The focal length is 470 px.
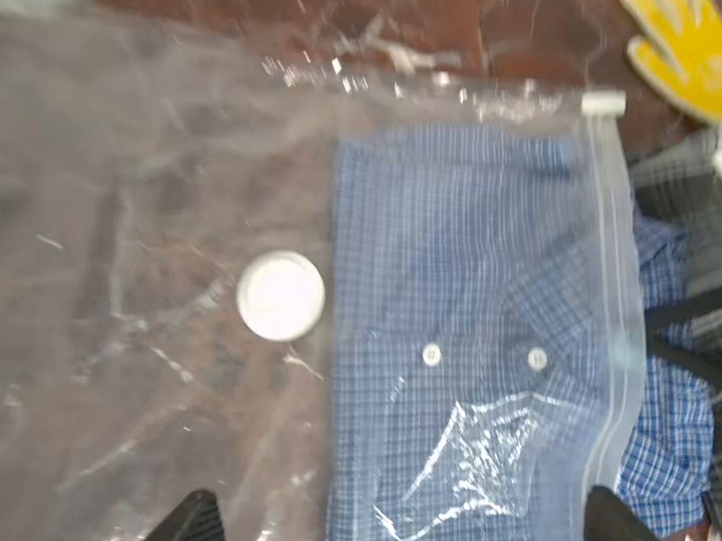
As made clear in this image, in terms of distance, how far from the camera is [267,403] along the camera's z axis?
307mm

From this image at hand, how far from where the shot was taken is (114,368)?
0.297m

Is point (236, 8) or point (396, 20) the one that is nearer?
point (236, 8)

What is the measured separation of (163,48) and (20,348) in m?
0.205

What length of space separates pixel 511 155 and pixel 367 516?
27.5cm

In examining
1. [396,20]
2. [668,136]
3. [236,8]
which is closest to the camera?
[236,8]

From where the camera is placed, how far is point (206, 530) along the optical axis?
0.312 ft

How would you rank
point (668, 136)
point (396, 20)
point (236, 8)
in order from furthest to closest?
point (668, 136) > point (396, 20) > point (236, 8)

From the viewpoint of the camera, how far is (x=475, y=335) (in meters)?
0.338

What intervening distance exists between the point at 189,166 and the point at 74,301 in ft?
0.341

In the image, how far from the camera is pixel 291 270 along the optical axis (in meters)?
0.327

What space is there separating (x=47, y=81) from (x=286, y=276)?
7.75 inches

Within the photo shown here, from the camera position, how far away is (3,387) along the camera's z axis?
0.932 ft

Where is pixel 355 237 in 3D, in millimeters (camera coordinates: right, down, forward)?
(-3, -23, 341)

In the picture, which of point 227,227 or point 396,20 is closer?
point 227,227

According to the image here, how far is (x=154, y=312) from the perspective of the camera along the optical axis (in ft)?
1.007

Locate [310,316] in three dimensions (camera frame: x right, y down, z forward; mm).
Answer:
(-33, 28, 324)

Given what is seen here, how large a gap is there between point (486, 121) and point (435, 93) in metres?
0.048

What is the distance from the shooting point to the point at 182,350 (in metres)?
0.305

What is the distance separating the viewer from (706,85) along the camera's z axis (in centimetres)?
44.2

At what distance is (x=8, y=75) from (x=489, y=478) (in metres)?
0.400

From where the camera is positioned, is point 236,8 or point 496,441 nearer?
point 496,441

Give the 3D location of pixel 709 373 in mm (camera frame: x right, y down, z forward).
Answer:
(198, 55, 253)
